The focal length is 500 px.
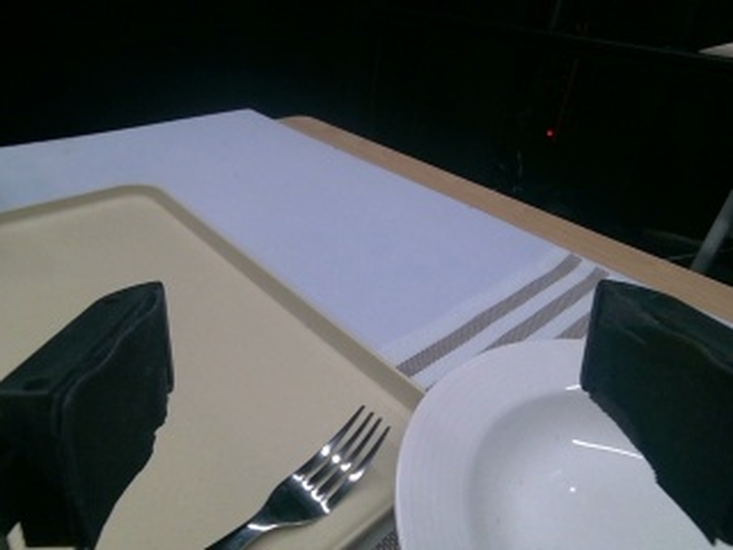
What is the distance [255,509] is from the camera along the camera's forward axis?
0.210m

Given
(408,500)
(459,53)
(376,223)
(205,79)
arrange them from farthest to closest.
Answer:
(459,53), (205,79), (376,223), (408,500)

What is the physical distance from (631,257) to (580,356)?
238mm

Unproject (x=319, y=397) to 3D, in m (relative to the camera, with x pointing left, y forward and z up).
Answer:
(0.026, 0.267, -0.066)

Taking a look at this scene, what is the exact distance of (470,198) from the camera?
54.5cm

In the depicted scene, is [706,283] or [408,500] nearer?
[408,500]

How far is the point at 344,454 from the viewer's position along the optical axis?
0.772ft

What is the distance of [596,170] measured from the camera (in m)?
1.760

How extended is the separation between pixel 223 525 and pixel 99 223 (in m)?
0.297

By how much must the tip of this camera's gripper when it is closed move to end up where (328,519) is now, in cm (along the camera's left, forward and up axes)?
(1.7, 9.8, -9.7)

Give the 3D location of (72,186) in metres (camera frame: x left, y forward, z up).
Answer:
(0.283, 0.458, 0.085)

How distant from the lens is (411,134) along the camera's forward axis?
1.542 meters

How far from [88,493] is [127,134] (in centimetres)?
62.2

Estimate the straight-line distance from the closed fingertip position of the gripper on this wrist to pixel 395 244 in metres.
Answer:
0.311

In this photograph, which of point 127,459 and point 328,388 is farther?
point 328,388

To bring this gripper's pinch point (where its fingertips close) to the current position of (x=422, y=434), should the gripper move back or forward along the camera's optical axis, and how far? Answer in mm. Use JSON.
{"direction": "forward", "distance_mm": 100}

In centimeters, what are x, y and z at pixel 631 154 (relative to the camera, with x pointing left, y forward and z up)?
(-84.2, 164.7, 38.5)

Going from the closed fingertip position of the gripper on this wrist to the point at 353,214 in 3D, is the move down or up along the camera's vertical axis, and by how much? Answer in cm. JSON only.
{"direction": "up", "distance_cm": 6.3}

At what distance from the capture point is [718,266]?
1.573 meters

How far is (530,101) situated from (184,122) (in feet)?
4.696

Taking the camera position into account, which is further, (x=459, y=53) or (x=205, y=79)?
(x=459, y=53)

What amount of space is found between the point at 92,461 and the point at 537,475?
8.47 inches

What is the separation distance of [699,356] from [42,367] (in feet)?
0.291

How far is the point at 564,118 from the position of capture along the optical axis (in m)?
1.831

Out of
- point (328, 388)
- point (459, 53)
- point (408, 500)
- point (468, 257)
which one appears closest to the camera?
point (408, 500)

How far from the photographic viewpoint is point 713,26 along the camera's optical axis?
1272 millimetres

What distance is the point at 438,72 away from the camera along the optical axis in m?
1.488
